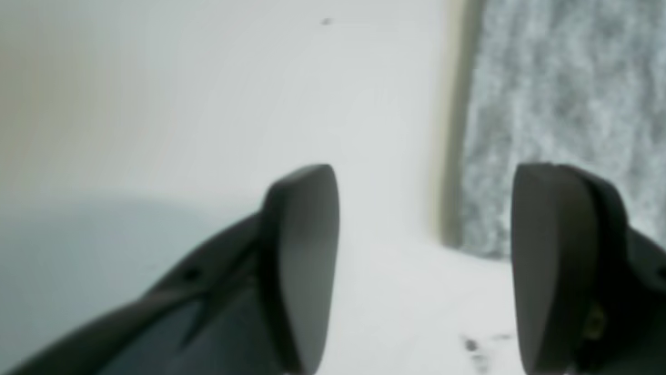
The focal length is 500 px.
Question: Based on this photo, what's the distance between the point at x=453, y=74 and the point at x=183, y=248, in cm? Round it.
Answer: 11 cm.

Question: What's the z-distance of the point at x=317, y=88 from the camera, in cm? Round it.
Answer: 17 cm.

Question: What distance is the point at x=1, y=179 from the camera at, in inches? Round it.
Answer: 7 in.

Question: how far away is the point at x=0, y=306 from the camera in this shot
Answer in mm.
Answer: 163 mm.

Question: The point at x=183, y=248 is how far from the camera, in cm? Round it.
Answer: 17 cm.

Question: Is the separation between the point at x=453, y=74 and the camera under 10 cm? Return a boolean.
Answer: False

